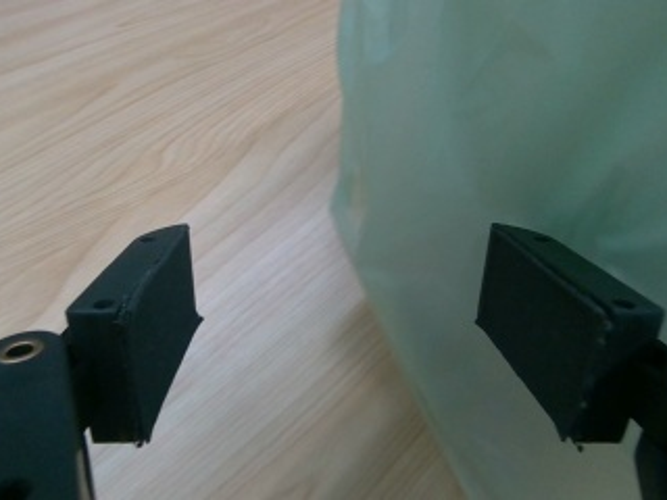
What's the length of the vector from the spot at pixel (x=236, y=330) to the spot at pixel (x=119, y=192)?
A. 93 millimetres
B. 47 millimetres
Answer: A
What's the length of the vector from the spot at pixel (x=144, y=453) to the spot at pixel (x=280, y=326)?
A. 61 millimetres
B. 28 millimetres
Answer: A
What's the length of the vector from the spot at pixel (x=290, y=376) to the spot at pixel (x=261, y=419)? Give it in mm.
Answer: 18 millimetres.
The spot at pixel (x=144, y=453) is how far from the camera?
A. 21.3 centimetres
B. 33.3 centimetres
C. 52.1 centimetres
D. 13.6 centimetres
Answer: D
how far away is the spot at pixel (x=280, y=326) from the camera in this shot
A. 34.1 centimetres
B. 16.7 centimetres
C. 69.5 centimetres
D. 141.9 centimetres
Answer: B
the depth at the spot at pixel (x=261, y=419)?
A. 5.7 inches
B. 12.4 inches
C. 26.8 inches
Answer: A
